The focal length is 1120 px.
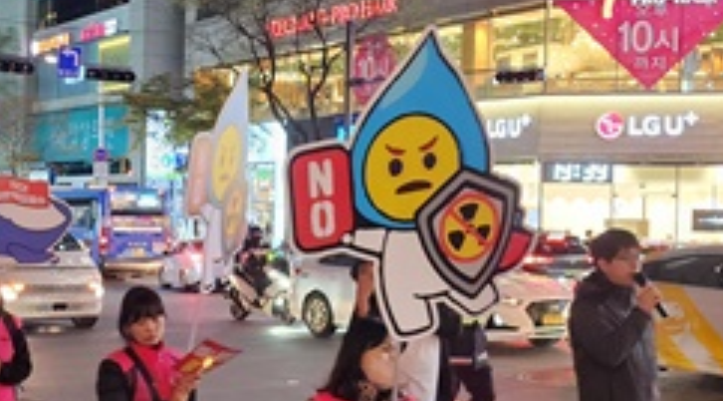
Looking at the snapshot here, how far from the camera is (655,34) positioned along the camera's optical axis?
31850 millimetres

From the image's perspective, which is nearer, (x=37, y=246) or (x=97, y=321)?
(x=37, y=246)

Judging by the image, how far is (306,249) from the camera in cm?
555

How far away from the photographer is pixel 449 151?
516 centimetres

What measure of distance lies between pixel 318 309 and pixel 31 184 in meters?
8.66

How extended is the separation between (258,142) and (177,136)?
6.44 metres

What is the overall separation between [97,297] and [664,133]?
1978cm

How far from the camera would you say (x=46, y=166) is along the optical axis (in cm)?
5904

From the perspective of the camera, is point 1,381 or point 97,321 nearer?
point 1,381

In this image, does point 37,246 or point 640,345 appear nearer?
point 640,345

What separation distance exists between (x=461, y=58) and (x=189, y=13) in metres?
18.1

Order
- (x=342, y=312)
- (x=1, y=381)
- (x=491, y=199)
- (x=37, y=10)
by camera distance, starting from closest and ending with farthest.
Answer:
1. (x=491, y=199)
2. (x=1, y=381)
3. (x=342, y=312)
4. (x=37, y=10)

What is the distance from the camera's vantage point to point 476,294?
5.01m

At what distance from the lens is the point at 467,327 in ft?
28.1

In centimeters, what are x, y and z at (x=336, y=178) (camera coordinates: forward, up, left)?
(534, 11, 12)

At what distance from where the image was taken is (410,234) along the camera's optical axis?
5101mm

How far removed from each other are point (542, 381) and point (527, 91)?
2207 cm

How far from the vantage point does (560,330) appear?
614 inches

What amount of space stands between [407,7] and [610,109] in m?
6.53

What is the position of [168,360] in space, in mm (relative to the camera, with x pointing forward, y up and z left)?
(5007, -721, 871)

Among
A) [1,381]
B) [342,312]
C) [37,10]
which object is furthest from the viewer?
[37,10]

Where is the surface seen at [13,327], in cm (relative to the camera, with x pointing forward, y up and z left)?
(638, -74, 202)

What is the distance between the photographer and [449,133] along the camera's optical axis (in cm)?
518
